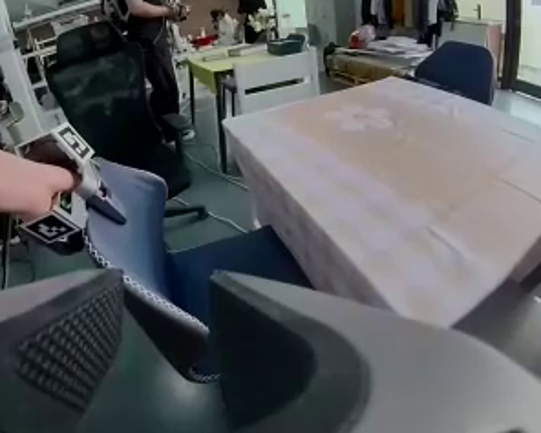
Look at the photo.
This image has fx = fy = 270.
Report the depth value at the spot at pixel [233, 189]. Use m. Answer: 1.809 meters
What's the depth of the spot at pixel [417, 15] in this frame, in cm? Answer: 285.3 centimeters
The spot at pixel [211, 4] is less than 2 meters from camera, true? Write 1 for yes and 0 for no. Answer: 0
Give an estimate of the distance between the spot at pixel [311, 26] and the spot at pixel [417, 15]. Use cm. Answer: 223.9 centimeters
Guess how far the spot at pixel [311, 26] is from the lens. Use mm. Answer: 4491 millimeters
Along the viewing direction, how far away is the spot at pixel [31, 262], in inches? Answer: 49.6 inches
